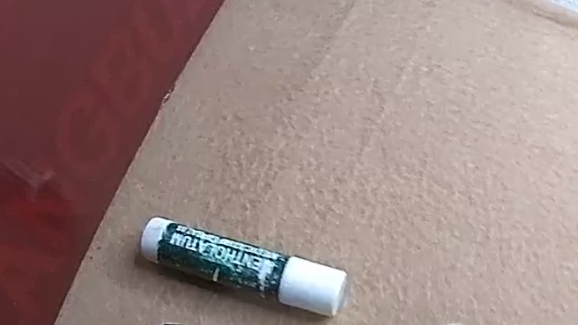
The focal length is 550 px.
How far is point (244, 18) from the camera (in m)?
0.234
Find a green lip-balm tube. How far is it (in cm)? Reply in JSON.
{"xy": [297, 283], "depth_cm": 17.0}
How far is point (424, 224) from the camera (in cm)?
18.9
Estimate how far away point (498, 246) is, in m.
0.183
